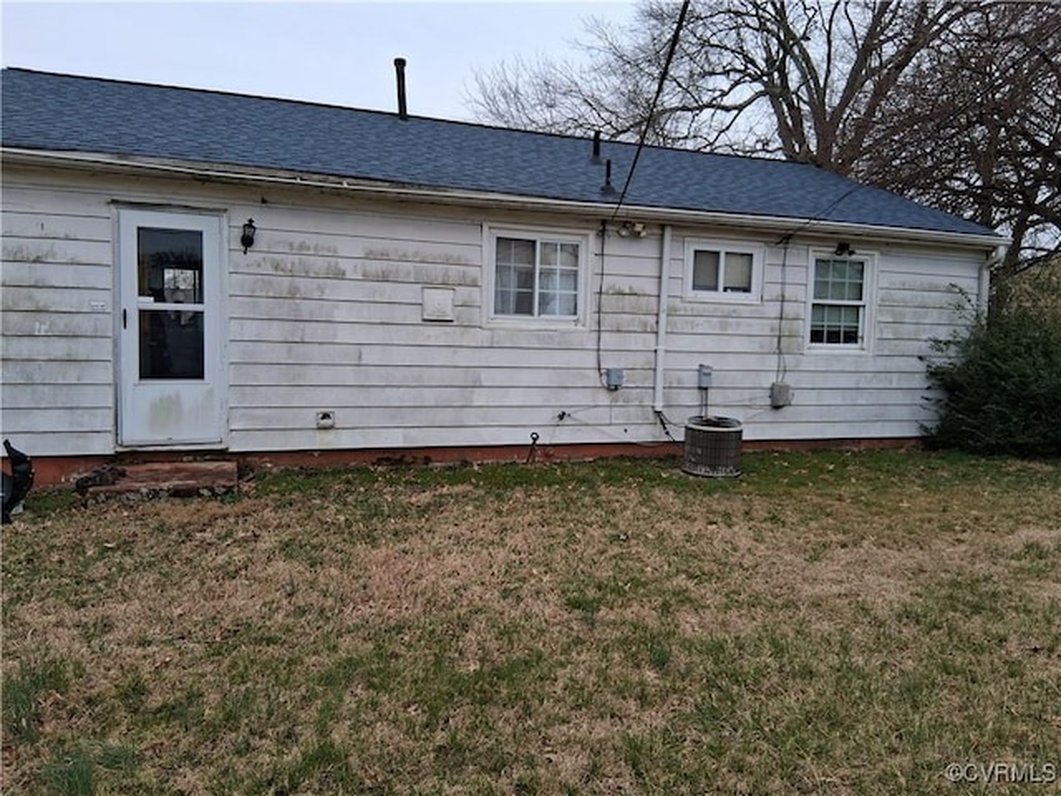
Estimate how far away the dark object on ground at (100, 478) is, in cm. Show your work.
Edge pixels: (73, 489), (125, 470)
Physical size ≈ 41.1 cm
Apparent size = √((125 − 73)² + (489 − 470)²) = 55 px
Focal length ≈ 670 px
Depth = focal length × physical size ÷ apparent size = 670 × 41.1 ÷ 55 = 500.7 cm
